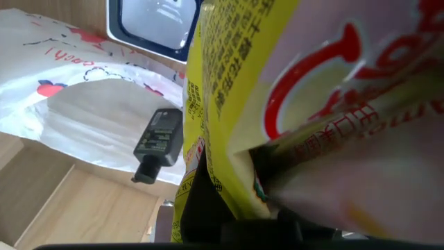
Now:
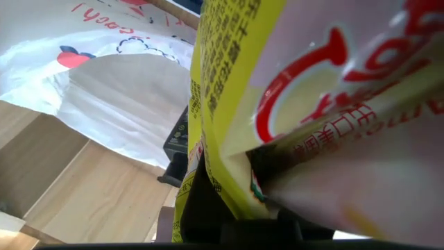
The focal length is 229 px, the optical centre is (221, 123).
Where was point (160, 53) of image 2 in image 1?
[119, 77]
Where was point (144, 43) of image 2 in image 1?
[105, 71]
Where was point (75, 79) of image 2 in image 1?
[53, 107]
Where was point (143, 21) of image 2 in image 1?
[104, 54]
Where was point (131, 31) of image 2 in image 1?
[92, 63]
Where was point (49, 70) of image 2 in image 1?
[31, 100]
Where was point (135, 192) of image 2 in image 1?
[122, 209]
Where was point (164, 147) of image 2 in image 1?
[134, 153]
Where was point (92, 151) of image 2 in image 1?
[77, 174]
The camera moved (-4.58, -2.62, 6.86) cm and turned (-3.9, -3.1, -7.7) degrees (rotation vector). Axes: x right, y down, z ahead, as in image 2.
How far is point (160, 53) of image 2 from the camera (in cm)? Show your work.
Same point in image 1: (119, 77)
Lens distortion: small
Without the rotation = (119, 77) rotated by (3.9, 3.1, 7.7) degrees = (140, 49)
Parallax in x = 140 − 160 = -20 px
Pixels from centre = 140 − 221 = -81 px
Depth = (focal length × move right − pixels from centre × move ahead) / parallax = (229 × (-4.58) − (-81) × 6.86) / (-20) = (-1048.82 − (-555.66)) / (-20) = -493.16 / (-20) = 24.7 cm
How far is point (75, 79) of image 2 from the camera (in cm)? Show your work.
Same point in image 1: (53, 107)
Lens distortion: small
Without the rotation = (53, 107) rotated by (3.9, 3.1, 7.7) degrees = (74, 71)
Parallax in y = 71 − 79 = -8 px, too small to triangulate
Depth by eye ≈ 32.3 cm
